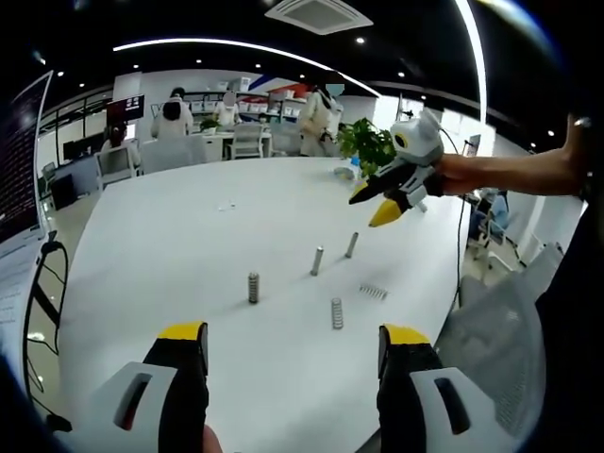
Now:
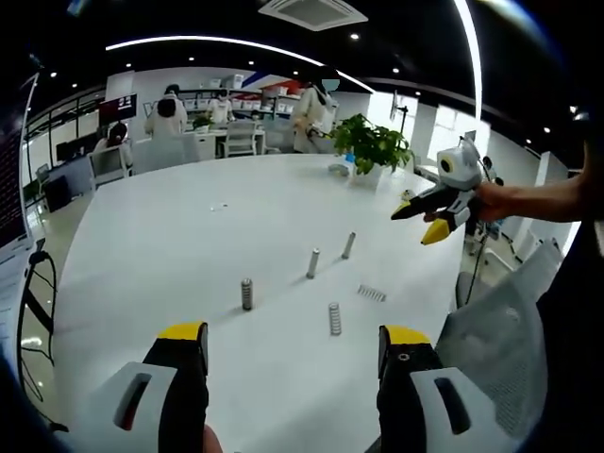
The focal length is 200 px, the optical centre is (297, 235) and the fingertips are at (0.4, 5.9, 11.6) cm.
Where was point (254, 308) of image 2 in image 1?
[260, 301]
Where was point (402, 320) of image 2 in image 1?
[402, 320]
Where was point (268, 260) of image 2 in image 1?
[274, 257]
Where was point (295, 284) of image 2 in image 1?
[300, 280]
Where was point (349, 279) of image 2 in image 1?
[352, 277]
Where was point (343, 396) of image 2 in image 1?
[345, 397]
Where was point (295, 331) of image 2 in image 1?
[299, 325]
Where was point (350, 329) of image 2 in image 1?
[352, 324]
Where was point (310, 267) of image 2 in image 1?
[314, 264]
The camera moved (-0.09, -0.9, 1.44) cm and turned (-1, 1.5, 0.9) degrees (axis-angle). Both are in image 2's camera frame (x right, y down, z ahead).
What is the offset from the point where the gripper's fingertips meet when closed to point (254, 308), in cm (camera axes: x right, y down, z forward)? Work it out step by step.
In image 1: (260, 301)
Lens distortion: small
With the camera's turn undone = (260, 301) rotated by (1, -1.5, -0.9) degrees = (256, 298)
Disparity in y = 298 − 308 = -10 px
Pixels from centre = 298 − 235 = 63 px
Depth = (focal length × move down − pixels from centre × move ahead) ÷ disparity = (200 × (-0.9) − 63 × 1.44) ÷ (-10) = (-180 − 90.72) ÷ (-10) = -270.72 ÷ (-10) = 27.1 cm
Right of the camera ≈ -6.2 cm
Down from the camera ≈ 10.5 cm
Offset = (right, down, depth) − fingertips = (-6.2, 10.5, 27.1) − (0.4, 5.9, 11.6) = (-6.6, 4.6, 15.5) cm
If I closed now, would that point be between the fingertips? no
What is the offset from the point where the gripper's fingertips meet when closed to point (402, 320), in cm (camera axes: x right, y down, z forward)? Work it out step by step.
In image 1: (402, 320)
Lens distortion: too large to triangulate
Estimated depth ≈ 27.9 cm
Right of the camera ≈ 17.6 cm
Down from the camera ≈ 14.2 cm
Offset = (right, down, depth) − fingertips = (17.6, 14.2, 27.9) − (0.4, 5.9, 11.6) = (17.2, 8.3, 16.3) cm
If I closed now, would that point be between the fingertips? no
